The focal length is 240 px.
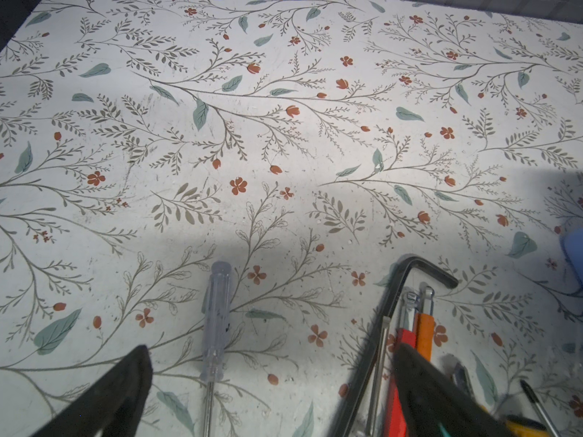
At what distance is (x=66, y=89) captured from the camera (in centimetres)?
24.1

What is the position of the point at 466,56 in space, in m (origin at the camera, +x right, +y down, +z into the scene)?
(0.230, -0.201, 0.346)

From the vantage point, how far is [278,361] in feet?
0.578

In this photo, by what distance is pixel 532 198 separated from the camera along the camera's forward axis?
0.869 feet

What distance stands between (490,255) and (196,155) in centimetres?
28.2

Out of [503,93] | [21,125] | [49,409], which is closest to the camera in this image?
[49,409]

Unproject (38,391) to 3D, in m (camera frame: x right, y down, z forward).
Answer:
(-0.166, 0.106, 0.147)

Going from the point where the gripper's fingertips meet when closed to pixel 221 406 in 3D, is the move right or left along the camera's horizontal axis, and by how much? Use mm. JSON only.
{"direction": "left", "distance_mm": 38}

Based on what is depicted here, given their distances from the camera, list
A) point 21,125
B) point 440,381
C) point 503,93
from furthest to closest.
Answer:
point 503,93, point 21,125, point 440,381

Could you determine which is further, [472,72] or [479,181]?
[472,72]

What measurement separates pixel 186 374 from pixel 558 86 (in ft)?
1.698

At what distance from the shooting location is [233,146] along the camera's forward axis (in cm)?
24.1

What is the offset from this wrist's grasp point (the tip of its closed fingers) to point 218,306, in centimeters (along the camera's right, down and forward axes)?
(-4.3, 0.7, 7.6)

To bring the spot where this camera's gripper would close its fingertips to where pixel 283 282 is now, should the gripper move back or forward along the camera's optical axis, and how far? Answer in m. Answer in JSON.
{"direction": "forward", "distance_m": 0.105}

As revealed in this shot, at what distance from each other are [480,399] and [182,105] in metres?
0.348

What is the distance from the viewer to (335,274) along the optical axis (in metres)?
0.207

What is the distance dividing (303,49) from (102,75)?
9.27 inches

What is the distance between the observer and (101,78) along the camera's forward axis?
25.3 cm

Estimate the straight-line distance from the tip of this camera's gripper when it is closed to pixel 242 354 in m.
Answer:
0.094

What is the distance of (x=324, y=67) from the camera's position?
11.94 inches

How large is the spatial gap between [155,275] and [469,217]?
0.284m

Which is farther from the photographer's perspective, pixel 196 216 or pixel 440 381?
pixel 196 216

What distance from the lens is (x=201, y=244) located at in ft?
0.657

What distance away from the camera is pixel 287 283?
198 mm

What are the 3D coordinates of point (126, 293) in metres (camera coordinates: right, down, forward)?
(-0.126, 0.054, 0.177)

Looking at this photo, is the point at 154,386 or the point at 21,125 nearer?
the point at 154,386

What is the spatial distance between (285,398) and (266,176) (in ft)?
0.549
